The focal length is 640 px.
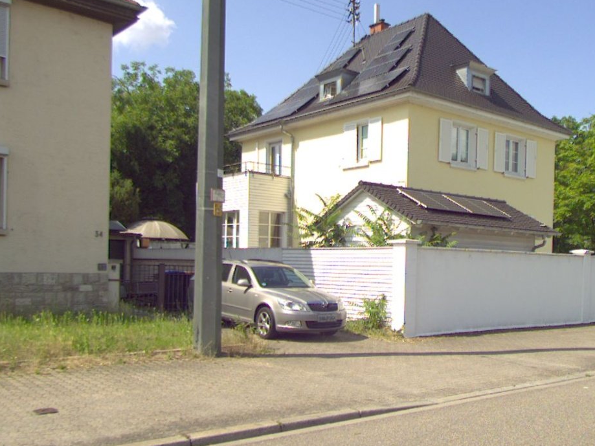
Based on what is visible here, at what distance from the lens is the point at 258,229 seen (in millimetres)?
25609

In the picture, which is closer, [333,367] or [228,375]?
[228,375]

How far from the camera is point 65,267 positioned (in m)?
14.7

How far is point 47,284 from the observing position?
1441 centimetres

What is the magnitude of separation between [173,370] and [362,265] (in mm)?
6929

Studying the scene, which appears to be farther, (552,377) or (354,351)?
(354,351)

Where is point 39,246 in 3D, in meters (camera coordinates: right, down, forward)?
(-5.62, 0.51, 14.37)

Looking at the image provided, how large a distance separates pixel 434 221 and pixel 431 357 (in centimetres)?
485

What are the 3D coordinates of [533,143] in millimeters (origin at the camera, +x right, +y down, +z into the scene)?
(9548, -3089, 25671)

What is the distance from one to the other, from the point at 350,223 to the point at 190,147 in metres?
23.2

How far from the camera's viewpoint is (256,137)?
28957mm

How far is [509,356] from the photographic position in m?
11.0

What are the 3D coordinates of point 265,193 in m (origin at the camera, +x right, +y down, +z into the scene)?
(-1.23, -1.12, 25.89)

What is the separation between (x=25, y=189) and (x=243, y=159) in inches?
631

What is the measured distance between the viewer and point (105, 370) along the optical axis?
8.51m

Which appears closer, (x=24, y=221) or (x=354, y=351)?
(x=354, y=351)

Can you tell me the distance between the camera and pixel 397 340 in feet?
41.1

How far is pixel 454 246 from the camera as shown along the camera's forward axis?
14.3 meters

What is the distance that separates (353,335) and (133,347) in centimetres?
501

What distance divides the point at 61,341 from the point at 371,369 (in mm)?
4680

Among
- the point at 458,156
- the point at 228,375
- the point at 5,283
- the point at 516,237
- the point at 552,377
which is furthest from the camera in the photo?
the point at 458,156

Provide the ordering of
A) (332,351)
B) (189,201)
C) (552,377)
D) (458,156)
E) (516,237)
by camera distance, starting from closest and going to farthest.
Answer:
(552,377) < (332,351) < (516,237) < (458,156) < (189,201)

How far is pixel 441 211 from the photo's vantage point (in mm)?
15542
